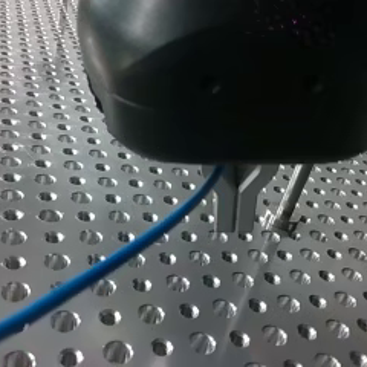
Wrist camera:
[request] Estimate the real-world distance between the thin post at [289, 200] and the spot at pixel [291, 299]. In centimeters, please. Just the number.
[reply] 5.8
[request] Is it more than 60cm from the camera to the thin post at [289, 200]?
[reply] no
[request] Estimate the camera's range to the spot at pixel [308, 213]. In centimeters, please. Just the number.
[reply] 24.7
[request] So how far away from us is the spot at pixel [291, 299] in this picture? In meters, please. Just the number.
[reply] 0.183
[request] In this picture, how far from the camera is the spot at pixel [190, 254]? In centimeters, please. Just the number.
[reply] 19.4
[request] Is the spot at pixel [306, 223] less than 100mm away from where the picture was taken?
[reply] no
